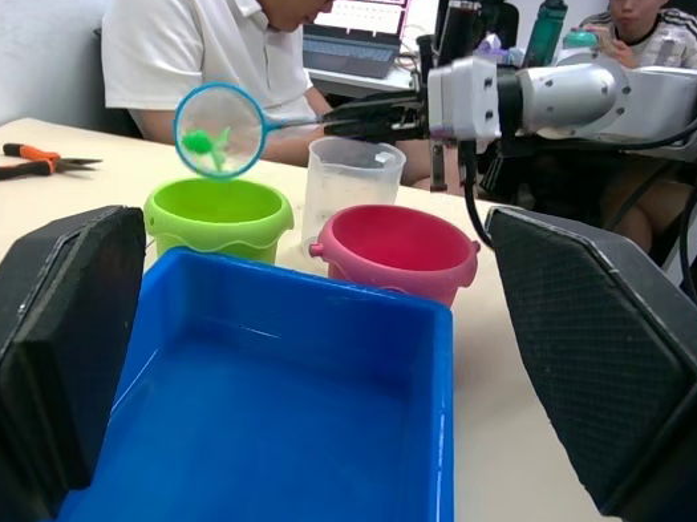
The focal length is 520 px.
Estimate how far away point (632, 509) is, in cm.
6.5
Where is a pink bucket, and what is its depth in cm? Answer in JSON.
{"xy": [394, 247], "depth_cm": 38.5}
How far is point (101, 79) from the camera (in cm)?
98.6
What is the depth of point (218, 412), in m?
0.317
